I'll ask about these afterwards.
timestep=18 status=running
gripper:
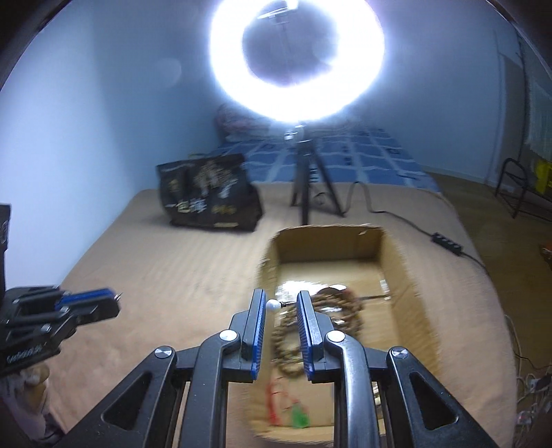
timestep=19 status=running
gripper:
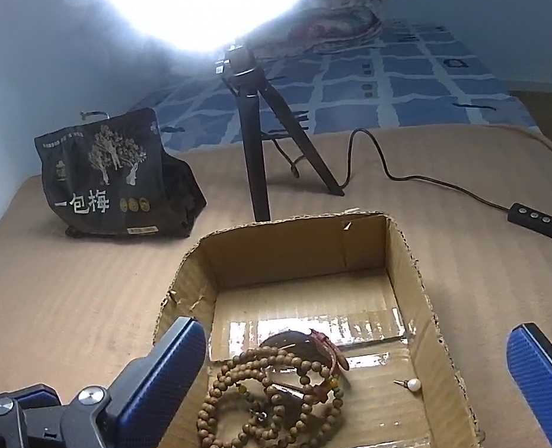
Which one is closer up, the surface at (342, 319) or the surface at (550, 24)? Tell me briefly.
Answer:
Looks like the surface at (342, 319).
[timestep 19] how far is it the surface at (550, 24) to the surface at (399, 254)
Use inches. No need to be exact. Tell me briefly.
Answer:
Approximately 64 inches.
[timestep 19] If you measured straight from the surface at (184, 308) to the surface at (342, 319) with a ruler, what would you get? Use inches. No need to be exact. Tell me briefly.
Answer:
5 inches
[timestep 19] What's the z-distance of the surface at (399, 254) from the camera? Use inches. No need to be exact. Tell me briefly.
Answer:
Close to 10 inches.
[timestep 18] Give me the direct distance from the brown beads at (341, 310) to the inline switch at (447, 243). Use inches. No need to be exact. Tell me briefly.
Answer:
~11 inches
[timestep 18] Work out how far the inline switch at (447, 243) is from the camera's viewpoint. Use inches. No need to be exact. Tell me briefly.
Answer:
12 inches or so.
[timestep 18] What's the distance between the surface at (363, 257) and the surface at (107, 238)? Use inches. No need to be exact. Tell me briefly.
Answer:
It's about 26 inches.
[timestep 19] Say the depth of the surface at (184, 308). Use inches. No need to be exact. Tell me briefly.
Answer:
Depth: 11 inches.
